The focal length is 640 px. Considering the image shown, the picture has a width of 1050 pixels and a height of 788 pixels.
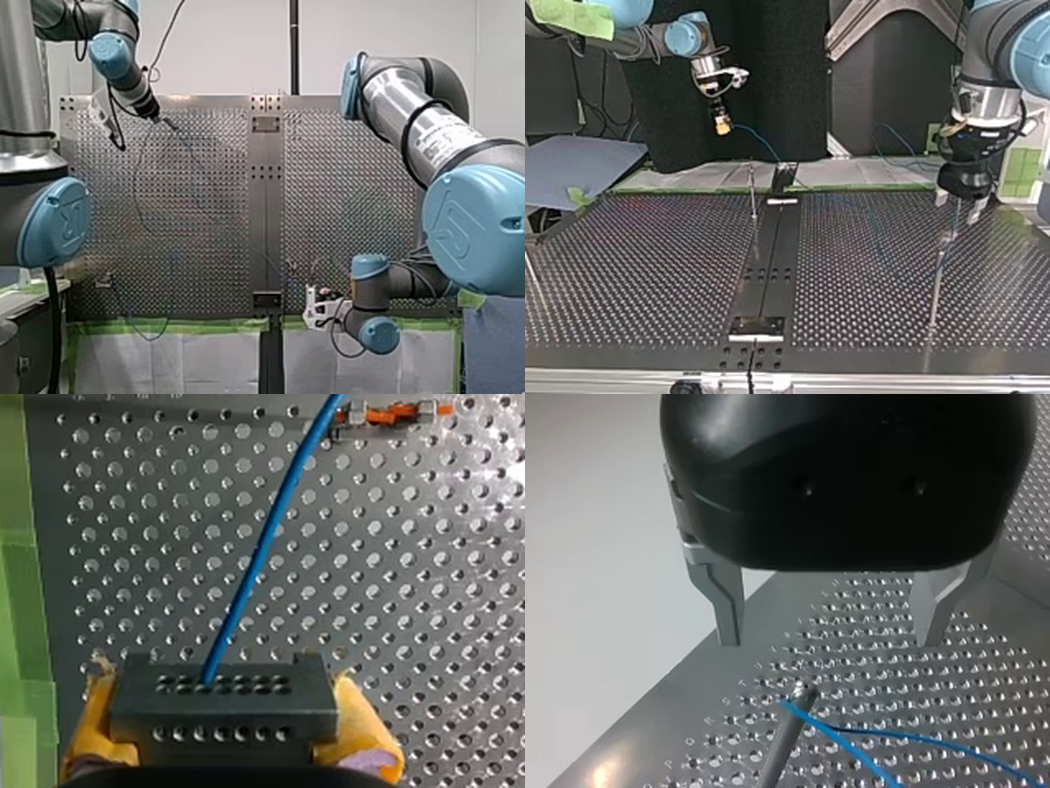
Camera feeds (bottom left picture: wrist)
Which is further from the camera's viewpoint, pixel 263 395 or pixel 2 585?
pixel 2 585

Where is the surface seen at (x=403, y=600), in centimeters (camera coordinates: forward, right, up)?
(40.9, 8.8, -0.6)

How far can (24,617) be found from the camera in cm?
41.3

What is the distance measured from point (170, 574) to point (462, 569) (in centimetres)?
18.2

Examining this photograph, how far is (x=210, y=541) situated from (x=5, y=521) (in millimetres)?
133

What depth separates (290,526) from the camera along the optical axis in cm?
39.9

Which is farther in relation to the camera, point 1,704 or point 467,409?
point 1,704

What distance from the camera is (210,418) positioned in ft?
1.27

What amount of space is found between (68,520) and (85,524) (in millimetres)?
12

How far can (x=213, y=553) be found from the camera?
15.88 inches

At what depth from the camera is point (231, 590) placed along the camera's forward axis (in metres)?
0.41

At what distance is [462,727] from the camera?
1.400ft

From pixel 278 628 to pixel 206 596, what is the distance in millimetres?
51

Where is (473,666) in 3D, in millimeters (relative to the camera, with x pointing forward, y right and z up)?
(418, 134, -48)

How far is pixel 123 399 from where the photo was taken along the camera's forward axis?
384 millimetres

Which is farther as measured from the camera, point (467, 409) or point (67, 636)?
point (67, 636)

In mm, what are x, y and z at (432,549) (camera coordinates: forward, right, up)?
(402, 104, 25)

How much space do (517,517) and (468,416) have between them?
2.66 inches

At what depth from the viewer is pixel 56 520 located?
399mm

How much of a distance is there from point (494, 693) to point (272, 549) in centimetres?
17.1

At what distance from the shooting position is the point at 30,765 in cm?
43.6
